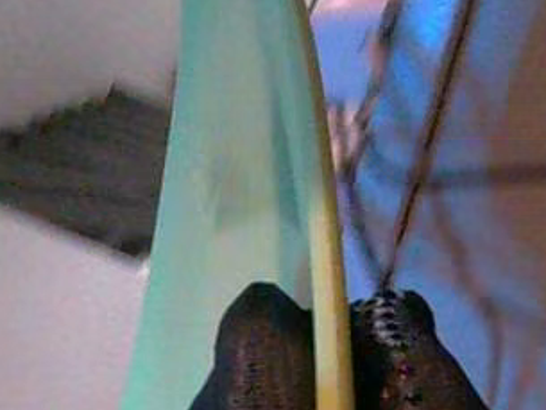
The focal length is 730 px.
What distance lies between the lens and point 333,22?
0.450 metres

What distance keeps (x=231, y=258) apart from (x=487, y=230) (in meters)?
0.357

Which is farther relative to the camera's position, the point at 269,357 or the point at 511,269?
the point at 511,269

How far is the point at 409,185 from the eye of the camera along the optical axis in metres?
0.491

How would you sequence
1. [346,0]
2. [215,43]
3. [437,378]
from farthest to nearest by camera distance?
[346,0], [215,43], [437,378]

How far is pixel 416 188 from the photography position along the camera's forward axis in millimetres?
496

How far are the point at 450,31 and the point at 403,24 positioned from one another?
0.028 meters

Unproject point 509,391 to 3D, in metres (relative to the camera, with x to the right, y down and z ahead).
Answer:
(0.178, 0.140, 0.533)

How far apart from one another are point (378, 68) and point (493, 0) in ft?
0.254

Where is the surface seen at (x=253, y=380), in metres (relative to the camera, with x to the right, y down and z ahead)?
(-0.002, 0.017, 0.070)

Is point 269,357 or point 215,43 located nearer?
point 269,357

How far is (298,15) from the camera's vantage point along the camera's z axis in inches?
3.75

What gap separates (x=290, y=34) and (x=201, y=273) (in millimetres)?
110

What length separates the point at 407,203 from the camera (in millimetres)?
498

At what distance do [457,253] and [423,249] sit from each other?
0.024 meters

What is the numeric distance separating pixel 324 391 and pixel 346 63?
40.2cm

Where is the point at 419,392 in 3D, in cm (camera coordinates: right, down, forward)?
(1.4, 1.8, 6.8)

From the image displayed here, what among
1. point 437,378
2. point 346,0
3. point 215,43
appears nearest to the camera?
point 437,378

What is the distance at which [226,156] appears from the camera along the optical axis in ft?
0.577

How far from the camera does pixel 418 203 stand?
0.501 meters

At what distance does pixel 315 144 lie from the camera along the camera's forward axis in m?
0.087

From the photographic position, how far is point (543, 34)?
17.14 inches
